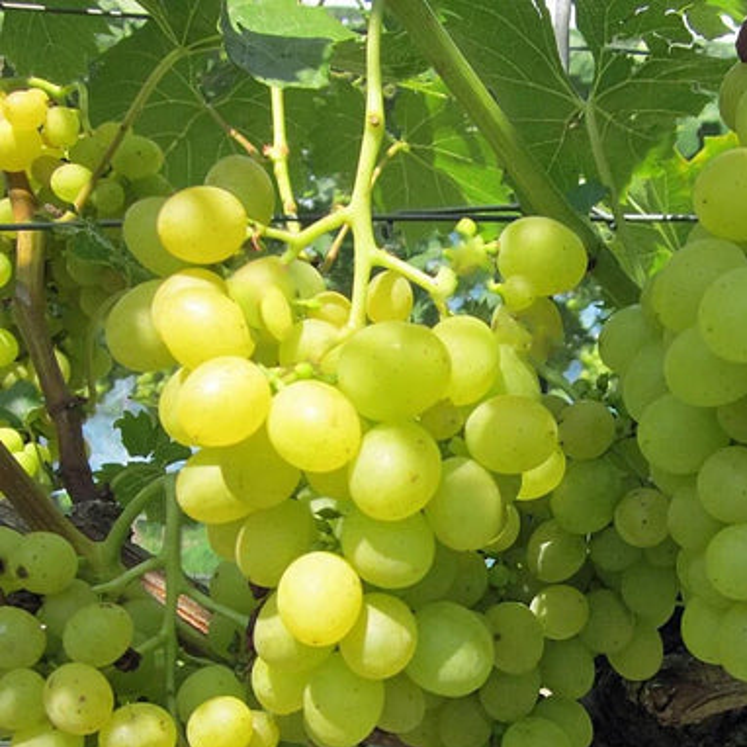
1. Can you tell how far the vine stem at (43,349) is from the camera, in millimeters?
569 millimeters.
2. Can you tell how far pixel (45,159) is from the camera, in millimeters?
571 millimeters.
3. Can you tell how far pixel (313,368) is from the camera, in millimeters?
383 millimeters.
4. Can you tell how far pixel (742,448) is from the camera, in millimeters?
397 millimeters.
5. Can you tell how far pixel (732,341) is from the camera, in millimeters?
371 millimeters.
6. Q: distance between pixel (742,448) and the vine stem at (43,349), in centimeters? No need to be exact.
26 centimeters.
